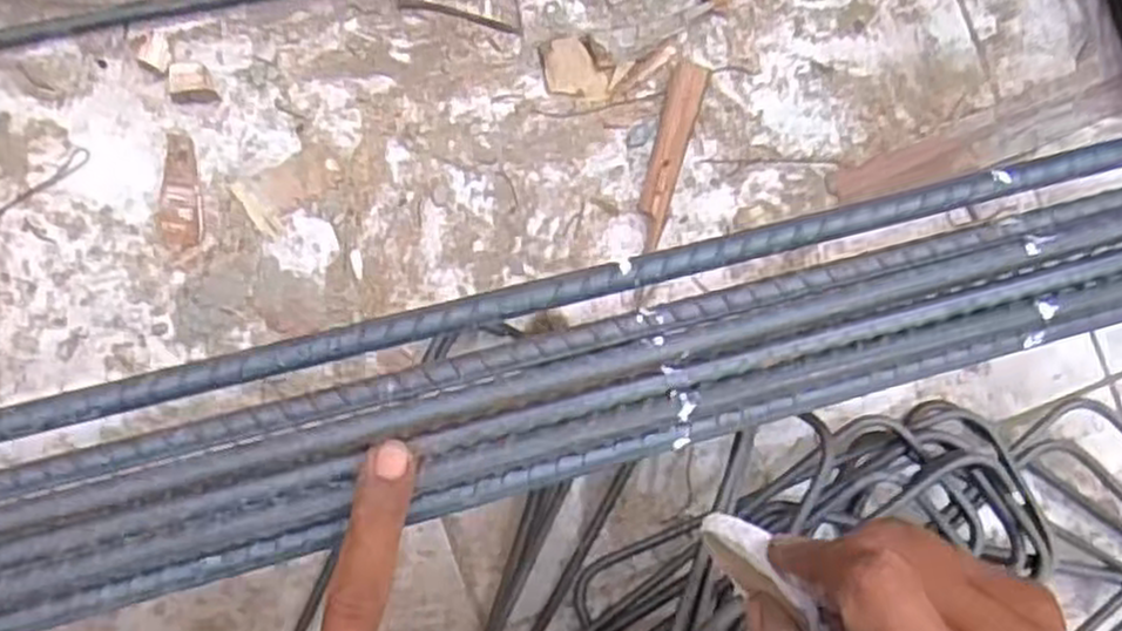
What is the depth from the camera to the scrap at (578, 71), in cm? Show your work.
Opposite edges: (543, 74), (607, 74)
Physical size across the line of sight ≈ 3.8 cm
Size in pixels = 607 - 543 = 64 px
Focal length ≈ 920 px
Distance from the camera = focal length × physical size / size in pixels = 920 × 3.8 / 64 = 54.6 cm
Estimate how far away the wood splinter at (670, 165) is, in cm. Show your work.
Opposite edges: (699, 65), (643, 251)
Physical size across the line of sight ≈ 11.2 cm
Size in pixels = √((699 - 643)² + (251 - 65)²) = 194 px
Distance from the camera = focal length × physical size / size in pixels = 920 × 11.2 / 194 = 53.1 cm
